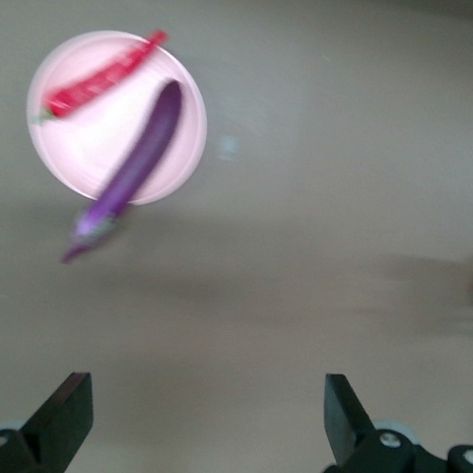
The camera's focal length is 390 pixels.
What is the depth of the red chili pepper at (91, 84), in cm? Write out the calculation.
Real size ≈ 15.2 cm
Edges: (46, 112), (160, 44)
Size in pixels = √((160 − 46)² + (112 − 44)²) = 133 px
Depth = focal length × real size / size in pixels = 390 × 15.2 / 133 = 44.6 cm
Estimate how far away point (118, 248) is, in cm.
52.0
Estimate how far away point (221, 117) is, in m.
0.51
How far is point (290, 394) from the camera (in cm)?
60.2
